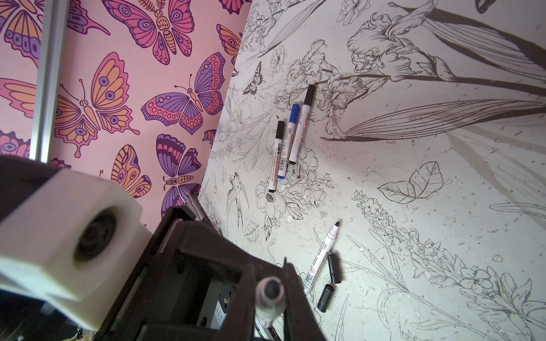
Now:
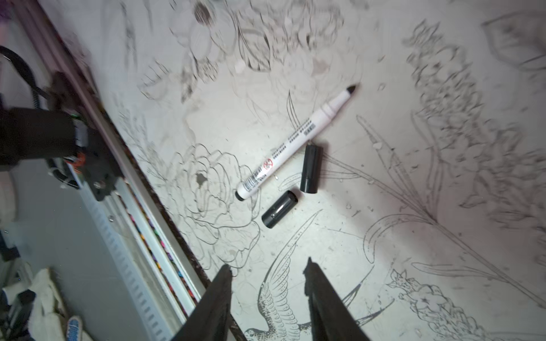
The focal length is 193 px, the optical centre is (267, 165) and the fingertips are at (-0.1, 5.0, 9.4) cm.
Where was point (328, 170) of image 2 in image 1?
[343, 267]
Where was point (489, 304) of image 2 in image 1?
out of view
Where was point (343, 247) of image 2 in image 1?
[369, 319]
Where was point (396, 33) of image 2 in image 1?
[348, 196]
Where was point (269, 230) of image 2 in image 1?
[325, 315]
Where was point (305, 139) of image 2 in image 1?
[325, 252]
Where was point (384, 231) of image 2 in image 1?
[385, 303]
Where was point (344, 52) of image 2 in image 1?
[331, 206]
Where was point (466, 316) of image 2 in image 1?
out of view
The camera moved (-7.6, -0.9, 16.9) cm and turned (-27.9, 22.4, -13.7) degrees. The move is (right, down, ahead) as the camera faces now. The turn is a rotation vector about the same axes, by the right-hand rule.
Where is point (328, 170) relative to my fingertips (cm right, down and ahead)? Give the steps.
In image 1: (343, 267)
Lens distortion: small
Corrected for the turn = (343, 267) rotated by (27.9, -22.4, 13.7) degrees = (248, 166)
Disparity in x = 248 - 328 = -80 px
Pixels from centre = 248 - 267 = -19 px
Depth = (focal length × move right - pixels from centre × move ahead) / disparity = (193 × (-7.6) - (-19) × 16.9) / (-80) = (-1466.8 - (-321.1)) / (-80) = -1145.7 / (-80) = 14.3 cm
Right of the camera = (x - centre x) × depth / focal length = (328 - 267) × 14.3 / 193 = 4.5 cm
Down from the camera = (y - centre y) × depth / focal length = (170 - 165) × 14.3 / 193 = 0.4 cm
From the fingertips = (right, down, depth) - fingertips = (4.5, 0.4, 14.3) - (-0.1, 5.0, 9.4) = (4.6, -4.6, 4.9) cm
Between the fingers? no
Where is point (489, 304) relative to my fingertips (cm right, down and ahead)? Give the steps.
In image 1: out of view, so can't triangulate
Depth by eye ≈ 12.0 cm
Right of the camera ≈ 13.8 cm
Down from the camera ≈ 8.1 cm
From the fingertips = (right, down, depth) - fingertips = (13.8, 8.1, 12.0) - (-0.1, 5.0, 9.4) = (13.9, 3.1, 2.6) cm
Between the fingers? no
